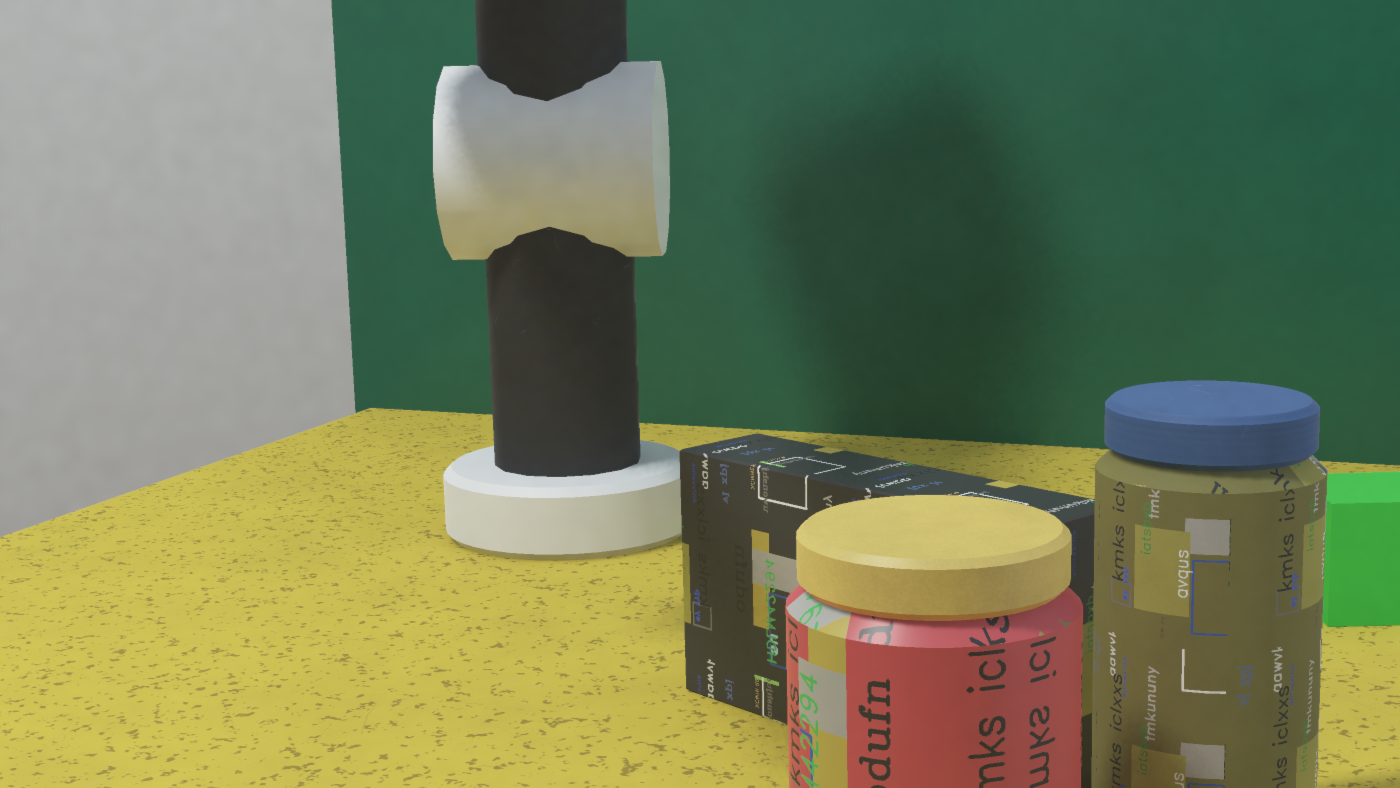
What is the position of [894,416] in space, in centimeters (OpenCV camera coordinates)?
(11.6, 1.3, 116.9)

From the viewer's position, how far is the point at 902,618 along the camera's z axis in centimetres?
46.3

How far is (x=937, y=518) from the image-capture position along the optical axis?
0.497 meters

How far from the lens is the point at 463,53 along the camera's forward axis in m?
1.234

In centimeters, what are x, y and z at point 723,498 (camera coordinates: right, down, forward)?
(0.8, 3.7, 70.1)

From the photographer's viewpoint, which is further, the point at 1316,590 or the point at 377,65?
the point at 377,65

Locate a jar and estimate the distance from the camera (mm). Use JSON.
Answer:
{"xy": [1208, 588], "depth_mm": 527}

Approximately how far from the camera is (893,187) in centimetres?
114.4

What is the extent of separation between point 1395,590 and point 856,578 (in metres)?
0.401

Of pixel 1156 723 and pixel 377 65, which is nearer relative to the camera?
pixel 1156 723

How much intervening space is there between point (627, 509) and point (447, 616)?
4.67 inches

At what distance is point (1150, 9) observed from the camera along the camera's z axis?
107.1 centimetres

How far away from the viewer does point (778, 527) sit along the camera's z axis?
681 millimetres

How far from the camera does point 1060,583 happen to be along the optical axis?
1.558ft

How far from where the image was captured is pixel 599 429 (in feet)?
3.062

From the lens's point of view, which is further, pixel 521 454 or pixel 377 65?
pixel 377 65

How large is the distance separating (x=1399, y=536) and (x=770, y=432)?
1.566 feet

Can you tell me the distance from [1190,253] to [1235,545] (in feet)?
1.934
